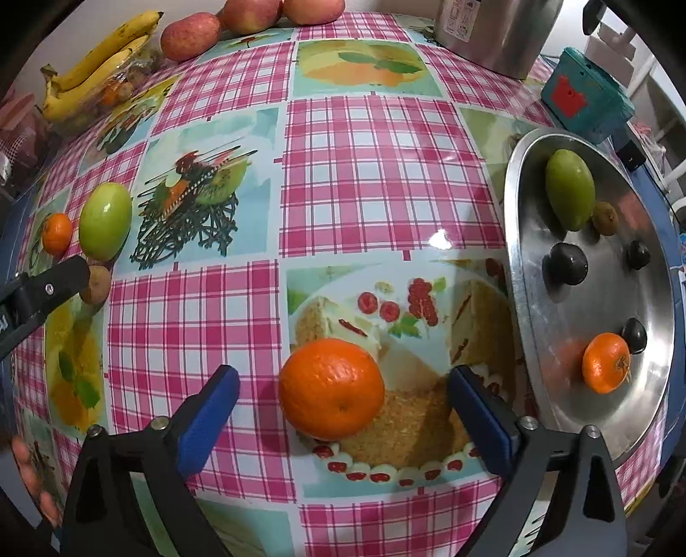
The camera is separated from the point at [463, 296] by 12 cm.
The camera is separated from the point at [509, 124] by 15 cm.
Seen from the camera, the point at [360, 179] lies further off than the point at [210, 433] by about 6 cm.
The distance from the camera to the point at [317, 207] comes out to 13 cm.
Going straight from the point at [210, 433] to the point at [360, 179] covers 14 cm.
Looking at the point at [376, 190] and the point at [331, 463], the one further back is the point at [376, 190].
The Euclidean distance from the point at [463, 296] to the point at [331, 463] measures 10 cm.
